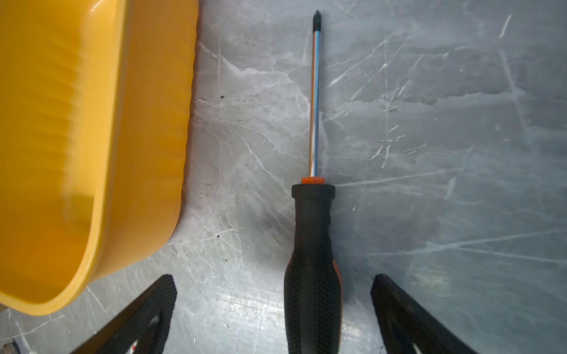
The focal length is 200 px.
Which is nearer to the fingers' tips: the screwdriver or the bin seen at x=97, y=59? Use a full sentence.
Of the screwdriver and the bin, the manipulator's fingertips sit nearer to the screwdriver.
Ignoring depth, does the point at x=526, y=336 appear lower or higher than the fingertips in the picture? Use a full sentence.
The point at x=526, y=336 is lower in the picture.
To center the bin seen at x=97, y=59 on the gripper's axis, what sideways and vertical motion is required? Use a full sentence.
To center the bin seen at x=97, y=59 on the tool axis, the gripper moves 17.4 cm left and 9.2 cm up.
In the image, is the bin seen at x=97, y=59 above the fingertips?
Yes.
